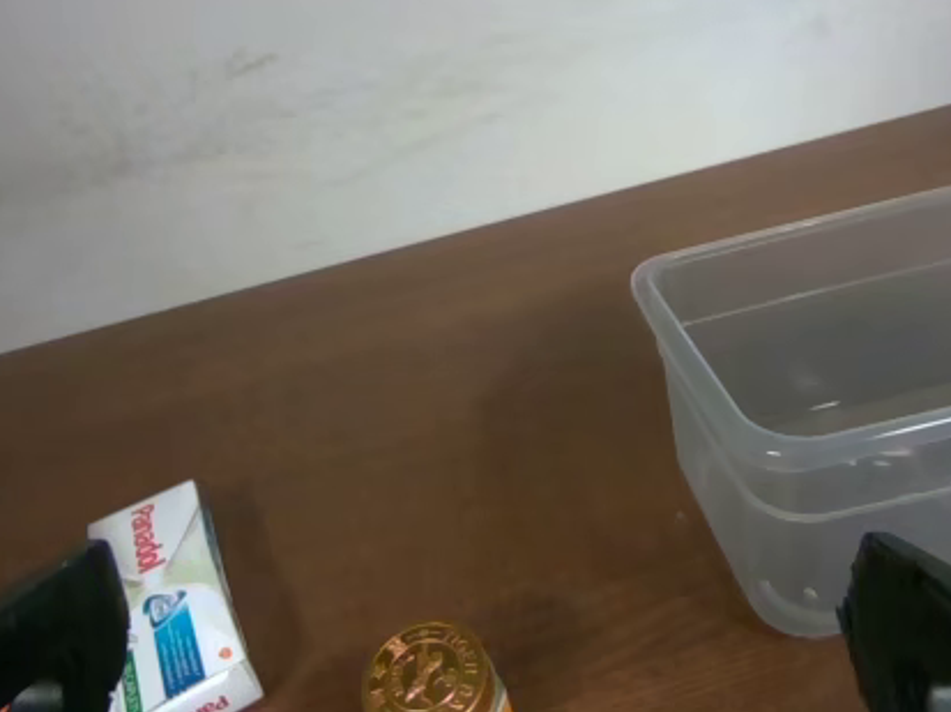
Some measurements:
[request] I need the gripper to get away from the white Panadol box at x=192, y=683. In the image, should it go down or up? Return JSON.
[reply] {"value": "up"}
[request] As the image shows it, is the white Panadol box at x=192, y=683 left or right of the gold-capped jar at x=431, y=683? Return JSON.
[reply] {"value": "left"}
[request] would the gripper's fingertips end up beyond the gold-capped jar at x=431, y=683 after going 5 cm forward? Return JSON.
[reply] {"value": false}
